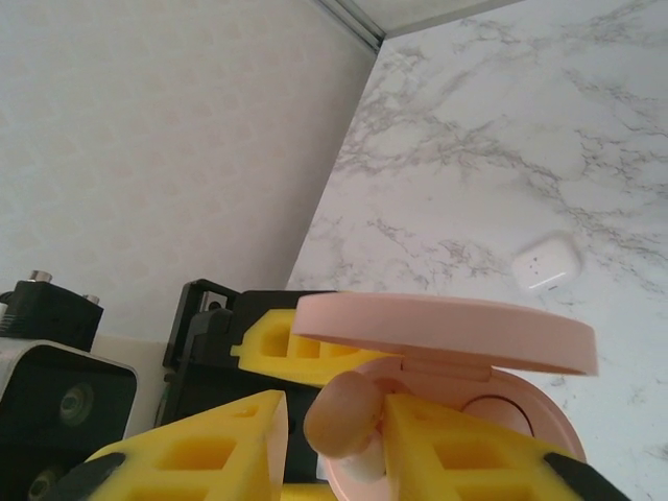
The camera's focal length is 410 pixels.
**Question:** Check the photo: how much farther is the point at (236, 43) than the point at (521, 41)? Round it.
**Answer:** 14 cm.

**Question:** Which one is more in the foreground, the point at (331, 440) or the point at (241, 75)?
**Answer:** The point at (331, 440).

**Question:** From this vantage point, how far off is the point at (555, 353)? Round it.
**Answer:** 7 cm.

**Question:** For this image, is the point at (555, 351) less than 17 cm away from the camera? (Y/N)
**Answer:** Y.

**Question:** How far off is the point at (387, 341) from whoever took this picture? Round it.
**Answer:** 7 cm.

